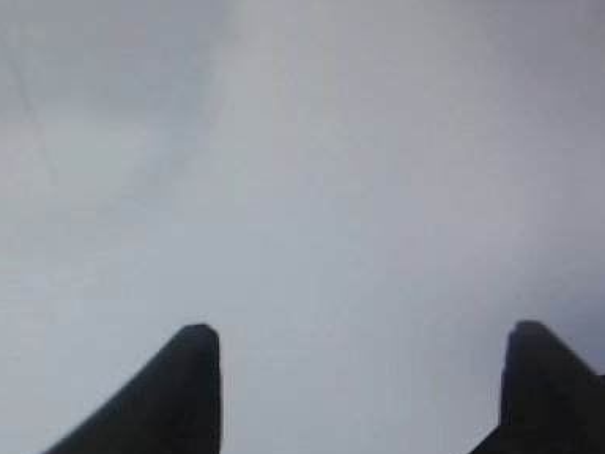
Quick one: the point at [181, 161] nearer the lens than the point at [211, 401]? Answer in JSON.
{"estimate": false}
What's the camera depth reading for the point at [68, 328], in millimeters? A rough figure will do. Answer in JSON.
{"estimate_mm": 283}
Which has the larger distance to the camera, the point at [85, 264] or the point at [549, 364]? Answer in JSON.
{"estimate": "point at [85, 264]"}
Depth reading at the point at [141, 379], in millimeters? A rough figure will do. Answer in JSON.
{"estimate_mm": 101}
